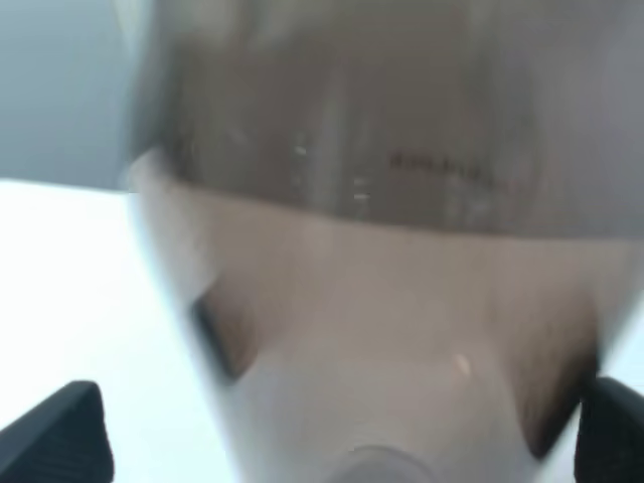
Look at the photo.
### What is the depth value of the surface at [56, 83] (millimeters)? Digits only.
434

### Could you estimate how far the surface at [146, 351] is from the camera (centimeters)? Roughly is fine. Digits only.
26

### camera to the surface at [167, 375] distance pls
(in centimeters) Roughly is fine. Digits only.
26

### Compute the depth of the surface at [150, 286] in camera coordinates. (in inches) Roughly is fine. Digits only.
11

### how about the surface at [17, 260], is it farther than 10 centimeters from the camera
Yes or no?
Yes

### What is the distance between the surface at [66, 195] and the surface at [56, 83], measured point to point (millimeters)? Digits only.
146

